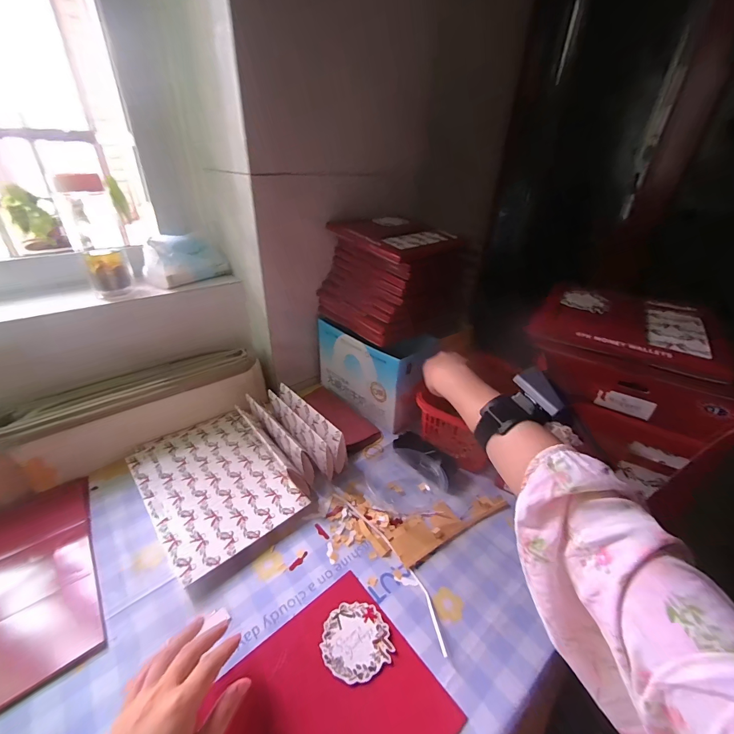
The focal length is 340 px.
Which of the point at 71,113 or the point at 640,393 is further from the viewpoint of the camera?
the point at 71,113

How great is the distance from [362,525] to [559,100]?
1571mm

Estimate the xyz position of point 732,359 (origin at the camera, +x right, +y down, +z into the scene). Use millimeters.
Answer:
(839, -16, 791)

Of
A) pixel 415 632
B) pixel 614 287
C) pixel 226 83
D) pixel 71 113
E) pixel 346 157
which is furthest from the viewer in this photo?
pixel 614 287

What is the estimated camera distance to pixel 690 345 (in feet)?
1.26

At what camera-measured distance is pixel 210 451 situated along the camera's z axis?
1.863 ft

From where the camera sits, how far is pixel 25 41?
0.68 meters

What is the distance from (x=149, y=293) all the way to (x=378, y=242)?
43.1 cm

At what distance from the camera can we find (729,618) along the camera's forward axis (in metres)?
0.20

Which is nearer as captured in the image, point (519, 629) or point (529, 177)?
point (519, 629)

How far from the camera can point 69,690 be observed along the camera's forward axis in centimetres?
32.6

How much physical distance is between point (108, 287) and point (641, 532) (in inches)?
29.68

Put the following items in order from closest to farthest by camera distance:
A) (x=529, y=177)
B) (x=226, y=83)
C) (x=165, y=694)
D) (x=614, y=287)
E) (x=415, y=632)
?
(x=165, y=694) < (x=415, y=632) < (x=226, y=83) < (x=529, y=177) < (x=614, y=287)

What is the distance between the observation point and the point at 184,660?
0.29 m

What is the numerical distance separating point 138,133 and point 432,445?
2.439 ft

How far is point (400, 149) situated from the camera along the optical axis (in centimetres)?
68.1

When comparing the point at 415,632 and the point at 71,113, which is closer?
the point at 415,632

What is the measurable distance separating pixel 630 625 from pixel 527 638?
0.20 m

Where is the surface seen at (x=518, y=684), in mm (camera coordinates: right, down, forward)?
(150, 315, 342)

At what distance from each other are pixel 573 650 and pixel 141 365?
2.787 feet

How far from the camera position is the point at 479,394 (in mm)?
396

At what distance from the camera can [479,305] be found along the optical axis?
4.533 feet

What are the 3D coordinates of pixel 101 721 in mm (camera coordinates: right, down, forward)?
(-241, 321, 312)
